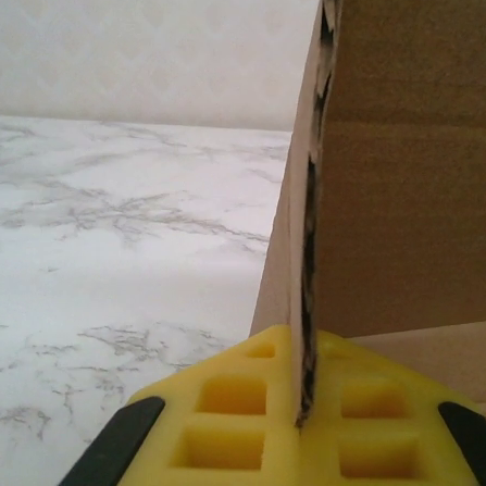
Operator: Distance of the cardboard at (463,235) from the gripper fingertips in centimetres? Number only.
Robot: 8.3
